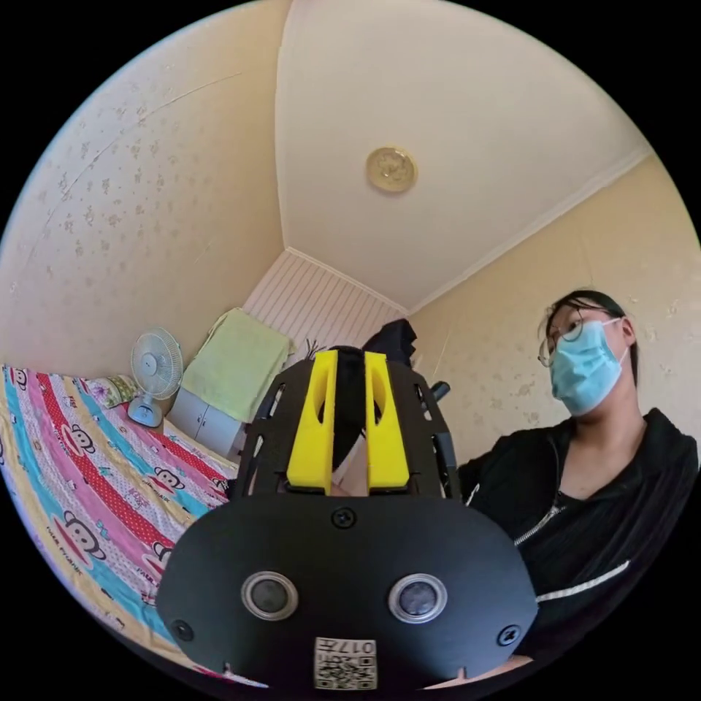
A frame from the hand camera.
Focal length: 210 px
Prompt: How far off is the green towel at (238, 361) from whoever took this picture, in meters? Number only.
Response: 2.20

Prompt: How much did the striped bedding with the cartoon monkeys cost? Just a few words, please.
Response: Can't tell from the photo

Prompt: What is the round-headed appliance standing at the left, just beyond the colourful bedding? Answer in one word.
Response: Fan

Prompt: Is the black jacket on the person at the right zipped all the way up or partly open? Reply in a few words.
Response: Partly open at the top

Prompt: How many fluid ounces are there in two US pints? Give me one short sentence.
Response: Two US pints equal 32 US fluid ounces.

